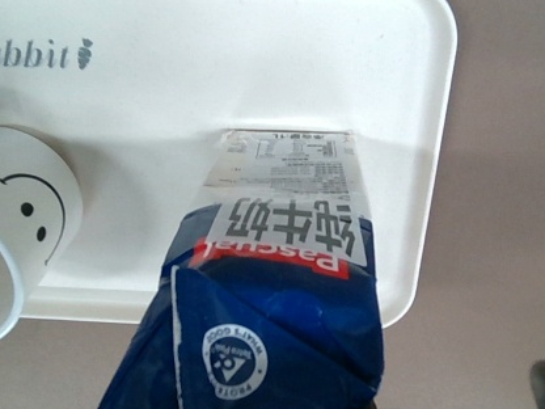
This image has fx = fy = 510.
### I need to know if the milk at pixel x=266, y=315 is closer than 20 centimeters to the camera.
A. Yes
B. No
A. Yes

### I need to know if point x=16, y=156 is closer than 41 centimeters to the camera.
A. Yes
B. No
A. Yes

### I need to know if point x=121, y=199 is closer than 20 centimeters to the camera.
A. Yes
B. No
B. No

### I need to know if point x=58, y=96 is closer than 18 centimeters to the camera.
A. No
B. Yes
A. No

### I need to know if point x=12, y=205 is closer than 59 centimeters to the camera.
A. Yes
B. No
A. Yes

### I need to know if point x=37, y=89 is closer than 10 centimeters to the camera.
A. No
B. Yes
A. No

